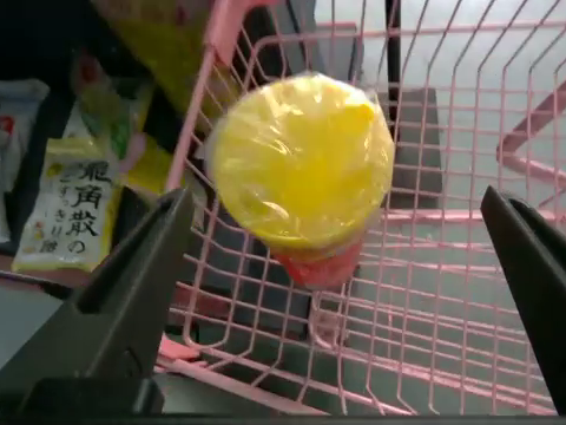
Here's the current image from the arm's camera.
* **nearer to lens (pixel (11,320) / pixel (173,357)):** pixel (173,357)
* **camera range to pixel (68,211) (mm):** 511
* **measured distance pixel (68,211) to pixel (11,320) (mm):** 887
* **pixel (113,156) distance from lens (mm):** 338
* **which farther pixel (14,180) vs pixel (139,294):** pixel (14,180)
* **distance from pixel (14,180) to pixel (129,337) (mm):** 612
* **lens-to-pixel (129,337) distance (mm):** 80
